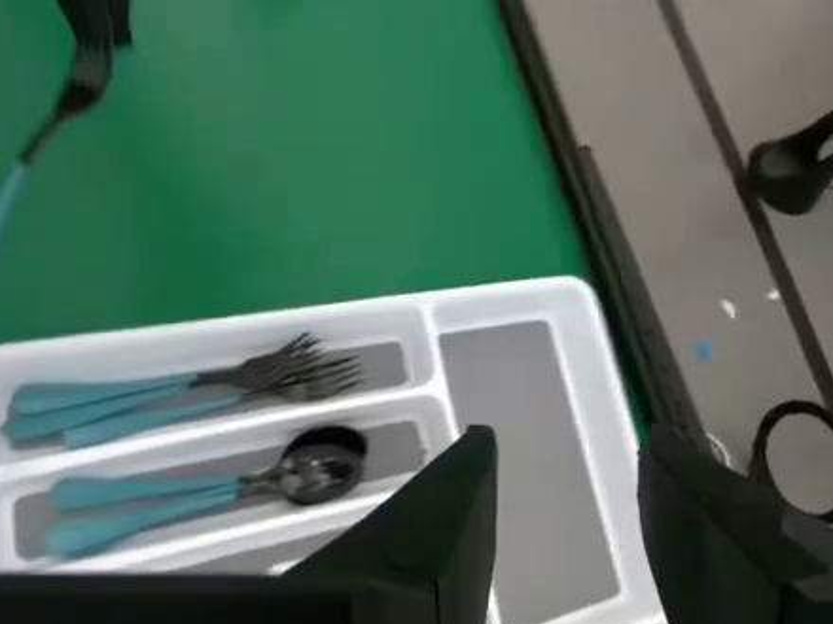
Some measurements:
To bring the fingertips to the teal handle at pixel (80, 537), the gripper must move 24 cm to the left, 16 cm down and 18 cm forward.
